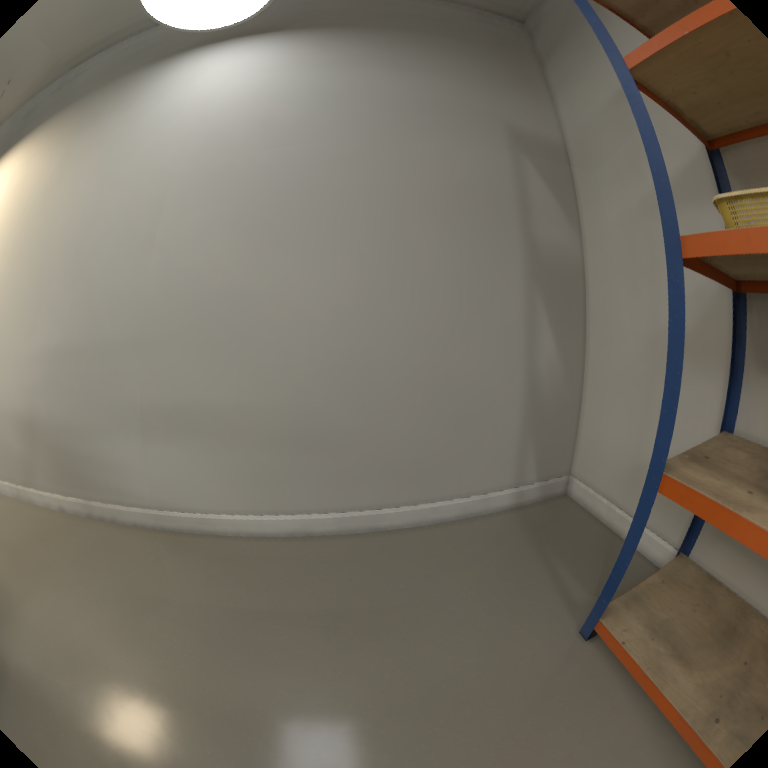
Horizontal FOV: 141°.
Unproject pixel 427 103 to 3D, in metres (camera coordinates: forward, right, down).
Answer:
(0.843, 0.167, -1.076)

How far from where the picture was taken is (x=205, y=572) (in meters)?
0.82

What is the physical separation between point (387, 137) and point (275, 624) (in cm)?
159.1

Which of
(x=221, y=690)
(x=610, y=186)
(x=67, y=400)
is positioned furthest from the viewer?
(x=67, y=400)

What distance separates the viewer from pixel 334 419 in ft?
3.36

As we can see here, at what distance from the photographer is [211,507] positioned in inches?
40.17

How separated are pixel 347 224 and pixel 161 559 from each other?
137.6cm

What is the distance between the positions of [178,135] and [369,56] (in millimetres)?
822

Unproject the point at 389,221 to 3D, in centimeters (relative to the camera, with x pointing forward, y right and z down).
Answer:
(92.6, 1.8, -53.3)

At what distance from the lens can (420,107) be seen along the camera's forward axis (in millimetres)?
845

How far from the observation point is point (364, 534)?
1100 millimetres

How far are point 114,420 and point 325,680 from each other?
1155mm

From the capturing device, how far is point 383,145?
86.5cm

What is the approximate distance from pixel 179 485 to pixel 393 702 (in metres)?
1.03

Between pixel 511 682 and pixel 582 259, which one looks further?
pixel 582 259

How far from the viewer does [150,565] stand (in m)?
0.78

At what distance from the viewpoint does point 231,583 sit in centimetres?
78.9

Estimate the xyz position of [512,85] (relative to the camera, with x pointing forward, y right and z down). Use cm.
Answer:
(85.1, 57.8, -134.4)

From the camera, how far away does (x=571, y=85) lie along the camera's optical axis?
735 mm

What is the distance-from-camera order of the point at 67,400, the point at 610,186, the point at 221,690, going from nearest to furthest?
the point at 221,690, the point at 610,186, the point at 67,400

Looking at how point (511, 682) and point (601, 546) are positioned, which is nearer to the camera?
point (511, 682)

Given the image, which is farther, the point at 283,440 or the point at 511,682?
the point at 283,440

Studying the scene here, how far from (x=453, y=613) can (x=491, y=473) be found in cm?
59.0
